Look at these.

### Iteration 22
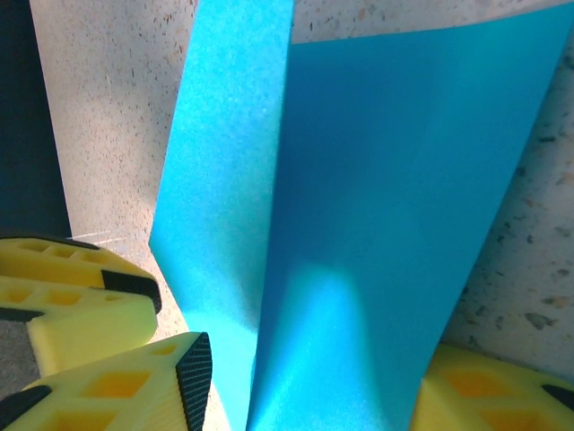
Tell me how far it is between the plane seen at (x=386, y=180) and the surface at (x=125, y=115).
22.3 centimetres.

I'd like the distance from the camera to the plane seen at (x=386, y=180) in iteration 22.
7.8 centimetres.

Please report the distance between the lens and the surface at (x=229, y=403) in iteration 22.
12.4 centimetres.


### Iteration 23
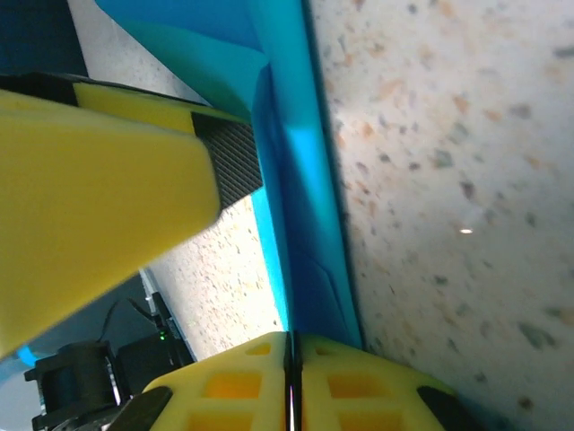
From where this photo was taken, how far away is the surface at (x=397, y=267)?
6.5 centimetres.

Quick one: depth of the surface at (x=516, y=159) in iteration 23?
4.2 centimetres.

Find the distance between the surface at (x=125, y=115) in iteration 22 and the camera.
24.3 centimetres.

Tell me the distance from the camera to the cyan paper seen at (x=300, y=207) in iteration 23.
8.2 centimetres.

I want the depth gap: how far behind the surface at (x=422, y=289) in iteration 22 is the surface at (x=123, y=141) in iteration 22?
18.6 centimetres.

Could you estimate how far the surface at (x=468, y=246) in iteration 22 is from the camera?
6.5 centimetres.

